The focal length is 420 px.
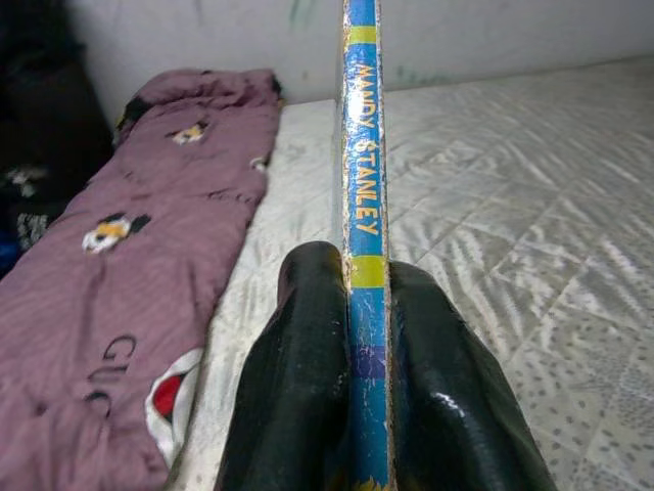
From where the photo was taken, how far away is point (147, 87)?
126.6 centimetres

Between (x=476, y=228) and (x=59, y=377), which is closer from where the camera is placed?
(x=59, y=377)

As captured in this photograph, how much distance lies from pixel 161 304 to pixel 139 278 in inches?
3.51

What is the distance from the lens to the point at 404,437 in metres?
0.061

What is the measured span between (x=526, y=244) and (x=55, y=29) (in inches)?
47.58

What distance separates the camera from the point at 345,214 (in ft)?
0.275

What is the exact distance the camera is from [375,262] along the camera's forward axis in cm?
7.8

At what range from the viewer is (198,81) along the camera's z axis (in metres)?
1.246

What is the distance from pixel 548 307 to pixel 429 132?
0.613 m

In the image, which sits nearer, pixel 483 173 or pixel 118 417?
pixel 118 417

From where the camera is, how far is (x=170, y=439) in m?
0.430

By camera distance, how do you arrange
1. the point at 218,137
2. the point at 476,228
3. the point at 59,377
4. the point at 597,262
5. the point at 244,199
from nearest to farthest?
the point at 59,377
the point at 597,262
the point at 476,228
the point at 244,199
the point at 218,137

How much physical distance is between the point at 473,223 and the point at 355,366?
2.212 ft

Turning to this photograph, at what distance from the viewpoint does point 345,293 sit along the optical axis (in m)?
0.076

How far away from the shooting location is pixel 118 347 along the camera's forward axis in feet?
1.749

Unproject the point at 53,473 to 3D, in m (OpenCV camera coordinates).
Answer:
(-0.254, 0.211, 0.385)

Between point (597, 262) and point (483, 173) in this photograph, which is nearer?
point (597, 262)

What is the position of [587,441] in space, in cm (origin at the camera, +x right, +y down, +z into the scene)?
(24.9, 18.7, 39.4)

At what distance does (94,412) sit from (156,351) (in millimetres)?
97

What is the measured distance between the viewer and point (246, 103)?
1.245 m

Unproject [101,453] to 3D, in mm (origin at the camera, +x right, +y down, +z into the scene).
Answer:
(-221, 203, 404)

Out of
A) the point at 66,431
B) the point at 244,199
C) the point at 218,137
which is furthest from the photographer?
the point at 218,137

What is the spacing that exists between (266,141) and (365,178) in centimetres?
101.3
